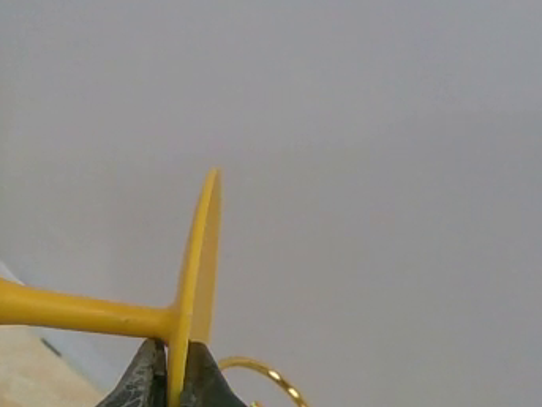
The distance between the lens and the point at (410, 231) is 44cm.
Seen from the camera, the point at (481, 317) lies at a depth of 44cm.
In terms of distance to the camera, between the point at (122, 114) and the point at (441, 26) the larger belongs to the point at (122, 114).
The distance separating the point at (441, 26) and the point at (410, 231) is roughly 13cm.
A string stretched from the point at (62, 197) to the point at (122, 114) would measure 11cm.
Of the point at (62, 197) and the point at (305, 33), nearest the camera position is the point at (305, 33).
